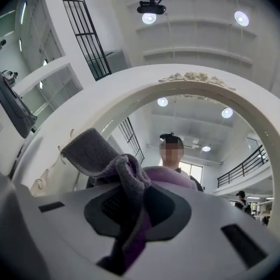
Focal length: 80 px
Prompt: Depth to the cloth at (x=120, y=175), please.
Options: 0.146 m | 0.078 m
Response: 0.078 m

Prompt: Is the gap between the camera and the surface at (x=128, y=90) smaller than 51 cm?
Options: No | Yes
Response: Yes

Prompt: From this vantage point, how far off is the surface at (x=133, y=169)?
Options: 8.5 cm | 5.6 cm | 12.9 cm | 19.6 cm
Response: 8.5 cm

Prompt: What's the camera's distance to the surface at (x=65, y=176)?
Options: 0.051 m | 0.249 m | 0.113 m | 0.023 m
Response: 0.113 m

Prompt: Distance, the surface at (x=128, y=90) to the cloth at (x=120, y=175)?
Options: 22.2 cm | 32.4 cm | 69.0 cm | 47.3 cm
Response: 32.4 cm

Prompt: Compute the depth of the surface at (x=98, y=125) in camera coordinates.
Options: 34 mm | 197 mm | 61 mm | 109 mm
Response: 197 mm

